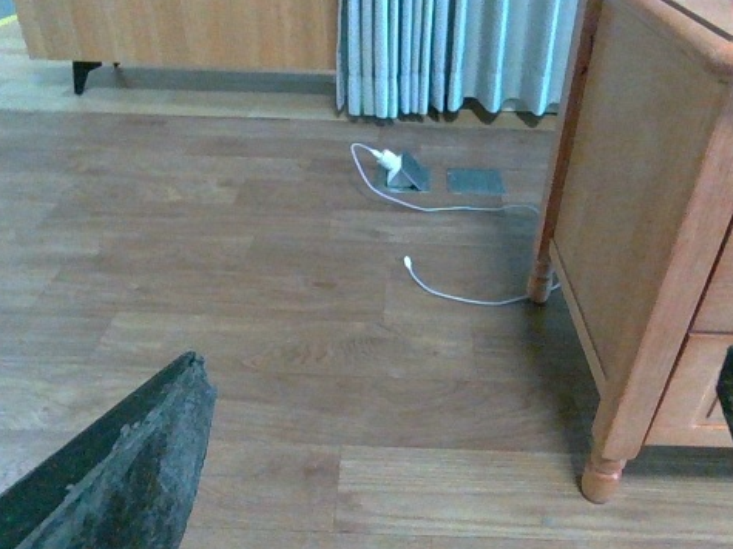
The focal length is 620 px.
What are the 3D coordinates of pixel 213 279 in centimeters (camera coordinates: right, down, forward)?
(-25.4, 0.8, 104.5)

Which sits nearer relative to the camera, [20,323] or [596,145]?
[596,145]

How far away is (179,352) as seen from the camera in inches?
35.62

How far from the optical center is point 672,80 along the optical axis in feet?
1.545

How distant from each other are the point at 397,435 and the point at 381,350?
0.159 m

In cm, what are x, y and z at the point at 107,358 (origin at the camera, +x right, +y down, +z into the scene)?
(-36.7, 11.9, 89.3)

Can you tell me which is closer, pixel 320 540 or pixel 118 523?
pixel 118 523

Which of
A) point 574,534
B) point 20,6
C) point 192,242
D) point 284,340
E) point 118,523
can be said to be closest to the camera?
point 118,523

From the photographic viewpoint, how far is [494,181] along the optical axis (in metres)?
1.347

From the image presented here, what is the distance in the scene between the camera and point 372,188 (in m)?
1.312

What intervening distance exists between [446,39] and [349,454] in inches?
44.43

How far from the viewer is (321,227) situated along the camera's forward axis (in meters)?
1.179

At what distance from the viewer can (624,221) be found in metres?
0.587

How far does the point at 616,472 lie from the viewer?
0.652 metres

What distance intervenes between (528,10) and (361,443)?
47.69 inches

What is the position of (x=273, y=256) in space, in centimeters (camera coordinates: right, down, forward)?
(-16.3, -3.2, 110.0)

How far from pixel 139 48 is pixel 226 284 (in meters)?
0.957

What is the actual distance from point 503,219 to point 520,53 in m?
0.614

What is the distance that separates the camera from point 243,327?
94.8 centimetres

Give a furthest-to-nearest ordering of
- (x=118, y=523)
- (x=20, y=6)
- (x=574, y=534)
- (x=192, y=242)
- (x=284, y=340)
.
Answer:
(x=20, y=6) > (x=192, y=242) > (x=284, y=340) > (x=574, y=534) > (x=118, y=523)

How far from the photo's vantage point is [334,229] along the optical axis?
3.853 feet

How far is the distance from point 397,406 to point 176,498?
74.1 centimetres

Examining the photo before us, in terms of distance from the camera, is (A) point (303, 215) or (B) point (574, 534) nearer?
(B) point (574, 534)
